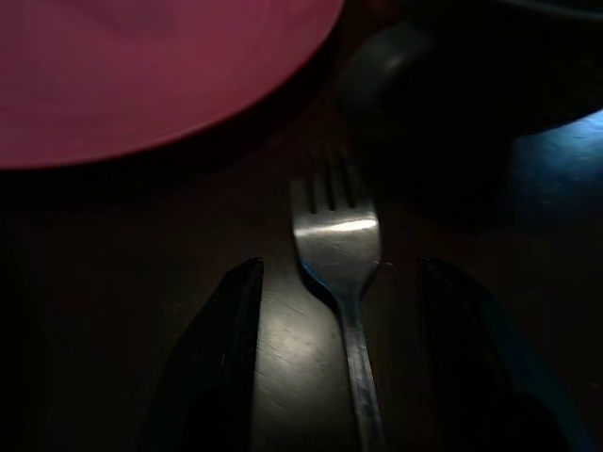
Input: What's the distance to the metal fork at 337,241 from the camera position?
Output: 10.6cm.
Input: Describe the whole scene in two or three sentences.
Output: A metal fork lies on a dark, slightly shiny surface in a dimly lit scene, between two dark gripper fingers. Part of a pink, rounded dish is visible at the upper left, and a dark, rounded object sits at the upper right.
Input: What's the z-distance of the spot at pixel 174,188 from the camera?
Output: 12.4cm.
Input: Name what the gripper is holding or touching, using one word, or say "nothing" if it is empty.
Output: Nothing
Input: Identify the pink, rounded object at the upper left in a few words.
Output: A pink plate or bowl
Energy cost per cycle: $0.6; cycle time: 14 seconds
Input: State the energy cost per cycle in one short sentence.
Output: The energy cost per cycle is $0.6.
